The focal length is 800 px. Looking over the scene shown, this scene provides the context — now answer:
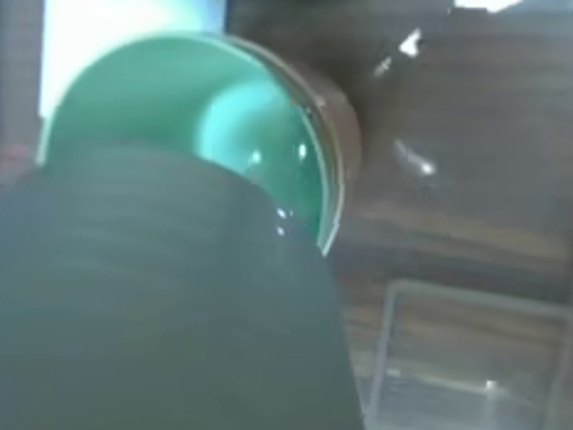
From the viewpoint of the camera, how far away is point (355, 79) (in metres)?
0.295

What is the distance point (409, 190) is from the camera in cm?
29.9

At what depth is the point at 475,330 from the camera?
305 mm

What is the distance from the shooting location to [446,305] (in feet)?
1.002

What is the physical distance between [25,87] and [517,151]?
195 mm

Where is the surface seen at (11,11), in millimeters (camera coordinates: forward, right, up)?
(322, -107, 80)

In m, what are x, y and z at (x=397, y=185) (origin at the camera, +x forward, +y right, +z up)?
(0.300, 0.042, 0.011)

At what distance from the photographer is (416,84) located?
0.290 meters

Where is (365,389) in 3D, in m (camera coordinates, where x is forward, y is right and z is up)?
(0.320, 0.032, -0.070)

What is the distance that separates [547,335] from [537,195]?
0.055 m

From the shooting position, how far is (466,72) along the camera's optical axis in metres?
0.285

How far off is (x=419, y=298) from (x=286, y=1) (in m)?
0.123

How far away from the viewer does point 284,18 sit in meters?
0.296

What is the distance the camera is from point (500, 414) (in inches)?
12.18

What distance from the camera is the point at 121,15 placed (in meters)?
0.306
